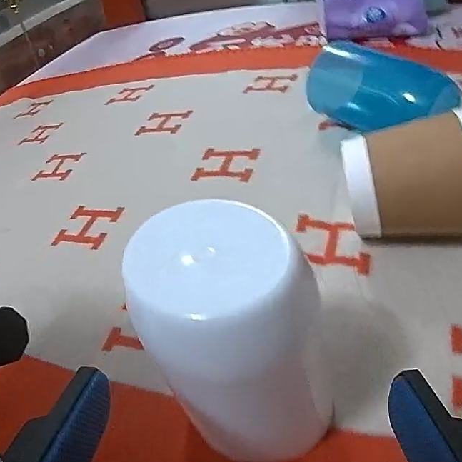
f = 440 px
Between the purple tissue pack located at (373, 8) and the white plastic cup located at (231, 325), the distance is 53.0 cm.
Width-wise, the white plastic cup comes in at 5.4 cm.
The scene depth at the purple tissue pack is 47.7 cm.
